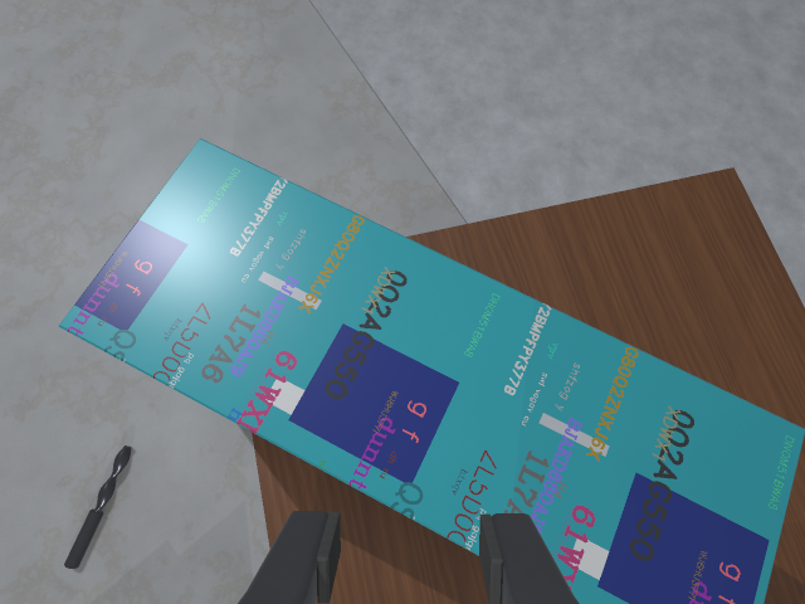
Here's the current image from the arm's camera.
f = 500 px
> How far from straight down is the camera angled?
Approximately 18°
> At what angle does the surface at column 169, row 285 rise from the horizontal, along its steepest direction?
Approximately 0°
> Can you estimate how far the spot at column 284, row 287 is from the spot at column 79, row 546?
Approximately 244 millimetres
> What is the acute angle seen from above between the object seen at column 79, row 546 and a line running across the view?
Approximately 72°
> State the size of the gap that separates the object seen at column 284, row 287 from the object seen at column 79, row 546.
Approximately 60 millimetres
